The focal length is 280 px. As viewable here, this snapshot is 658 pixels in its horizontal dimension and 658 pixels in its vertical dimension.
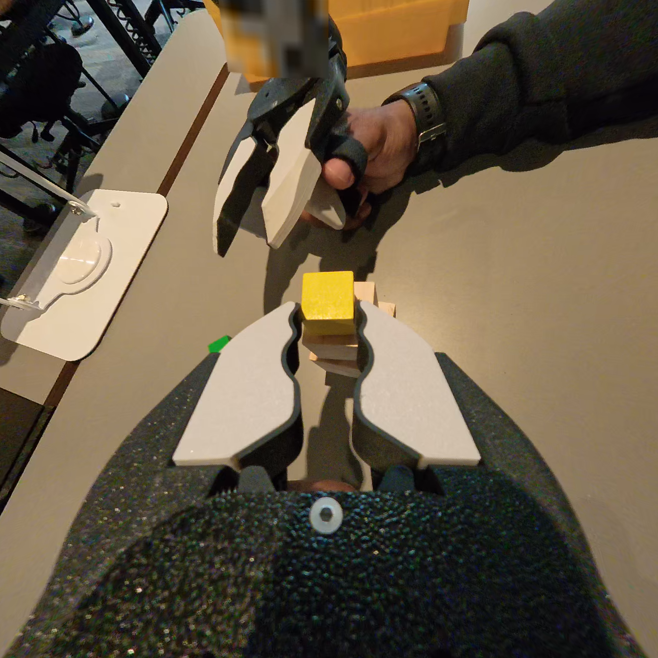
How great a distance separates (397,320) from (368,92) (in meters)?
0.364

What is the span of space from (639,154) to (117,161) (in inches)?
24.22

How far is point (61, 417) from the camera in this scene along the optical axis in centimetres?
28.4

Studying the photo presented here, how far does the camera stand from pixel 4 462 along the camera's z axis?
0.282m

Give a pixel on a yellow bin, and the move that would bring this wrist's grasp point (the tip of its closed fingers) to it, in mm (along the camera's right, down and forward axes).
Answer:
[392, 32], offset (72, -330, 171)

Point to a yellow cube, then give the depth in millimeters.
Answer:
(328, 299), 131 millimeters

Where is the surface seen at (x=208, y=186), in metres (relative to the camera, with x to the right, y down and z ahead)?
(-0.152, -0.179, 0.348)

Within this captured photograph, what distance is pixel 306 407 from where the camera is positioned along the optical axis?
0.763 feet

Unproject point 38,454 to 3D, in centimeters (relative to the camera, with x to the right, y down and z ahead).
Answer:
(-29.1, 12.6, 27.6)

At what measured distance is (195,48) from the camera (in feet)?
1.526

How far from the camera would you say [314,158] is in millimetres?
156

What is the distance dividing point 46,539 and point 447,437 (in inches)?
14.50

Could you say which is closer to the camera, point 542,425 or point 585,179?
point 542,425

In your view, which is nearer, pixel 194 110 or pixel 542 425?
pixel 542 425

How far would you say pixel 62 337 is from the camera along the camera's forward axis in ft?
1.033

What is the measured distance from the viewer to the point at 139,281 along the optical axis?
323 millimetres

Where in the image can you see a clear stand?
(89, 267)

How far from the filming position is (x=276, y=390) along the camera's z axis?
81mm

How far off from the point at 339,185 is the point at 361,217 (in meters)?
0.086

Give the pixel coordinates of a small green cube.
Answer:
(217, 343)
